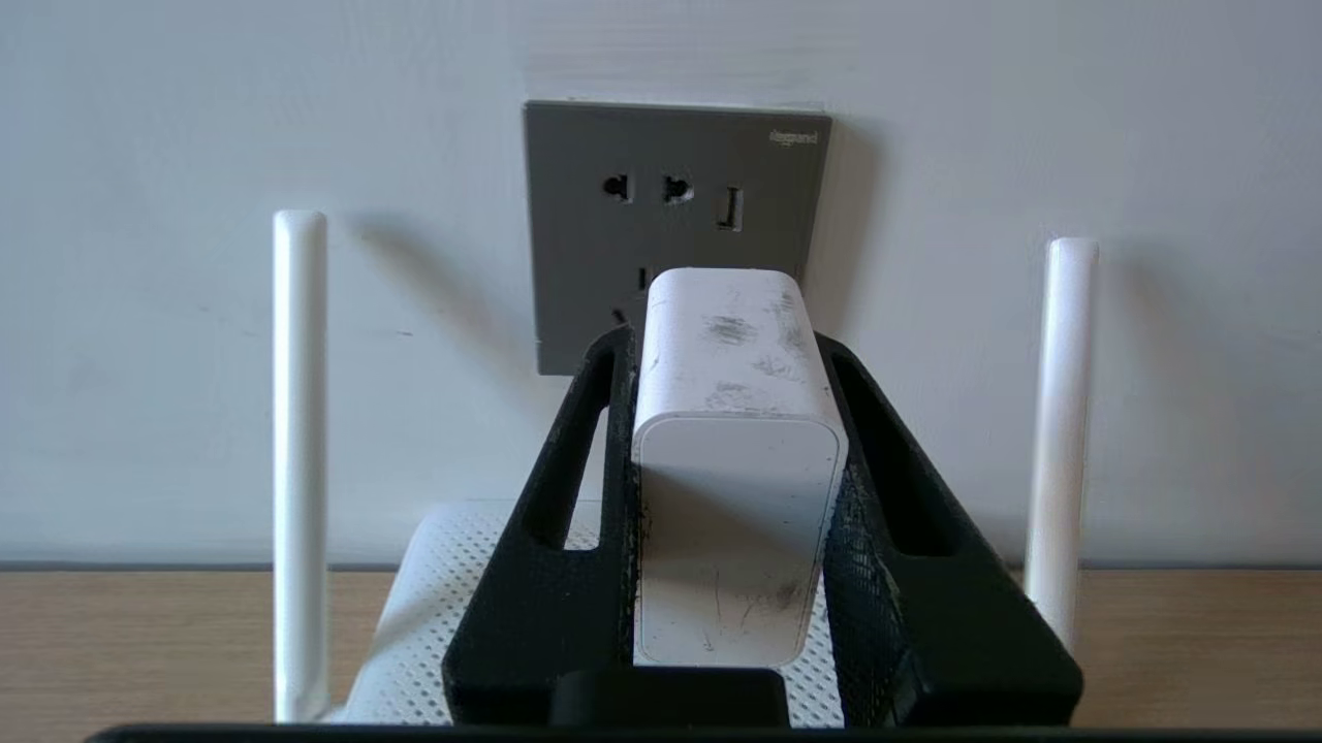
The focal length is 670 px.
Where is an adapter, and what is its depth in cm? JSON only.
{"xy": [735, 465], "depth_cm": 9.4}
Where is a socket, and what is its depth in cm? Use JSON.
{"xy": [677, 222], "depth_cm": 20.3}
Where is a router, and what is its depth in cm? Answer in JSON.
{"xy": [412, 609], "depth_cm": 23.8}
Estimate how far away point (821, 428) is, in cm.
9.0
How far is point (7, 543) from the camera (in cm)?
26.7
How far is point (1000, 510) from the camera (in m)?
0.28
